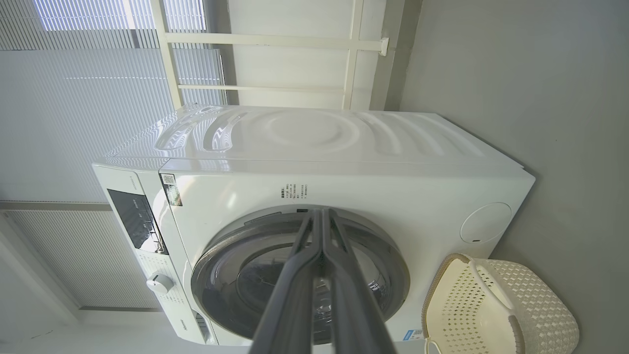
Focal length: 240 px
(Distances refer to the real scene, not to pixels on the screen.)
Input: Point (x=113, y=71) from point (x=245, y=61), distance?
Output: ~66.1 cm
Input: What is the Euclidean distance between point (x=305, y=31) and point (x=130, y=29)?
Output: ~79.1 cm
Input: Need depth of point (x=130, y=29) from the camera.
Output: ~103.9 cm
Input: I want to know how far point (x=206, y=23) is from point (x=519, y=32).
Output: ~106.6 cm
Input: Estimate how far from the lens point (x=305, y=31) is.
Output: ~101.1 cm
